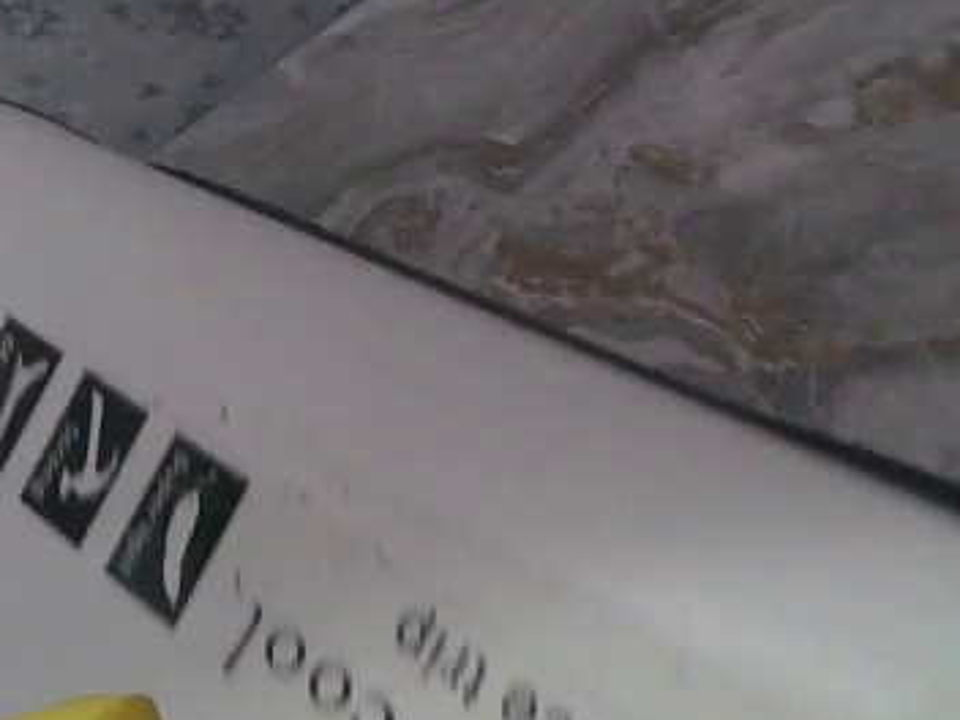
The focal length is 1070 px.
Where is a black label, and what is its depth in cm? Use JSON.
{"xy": [165, 552], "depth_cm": 17.8}
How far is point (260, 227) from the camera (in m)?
0.201
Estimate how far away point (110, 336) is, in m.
0.199
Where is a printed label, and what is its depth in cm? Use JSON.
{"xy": [91, 443], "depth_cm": 19.2}
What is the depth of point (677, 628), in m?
0.144
